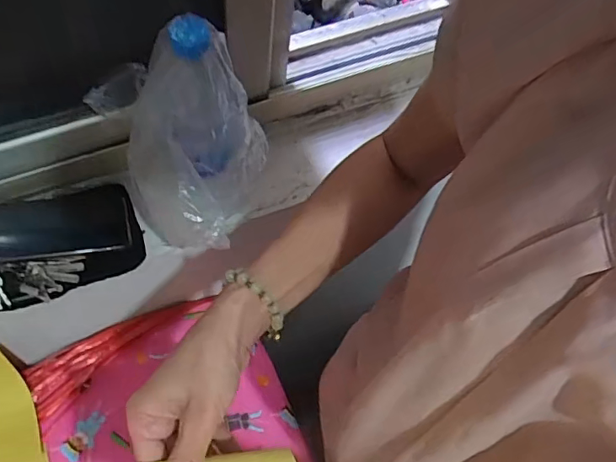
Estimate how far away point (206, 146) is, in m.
0.428
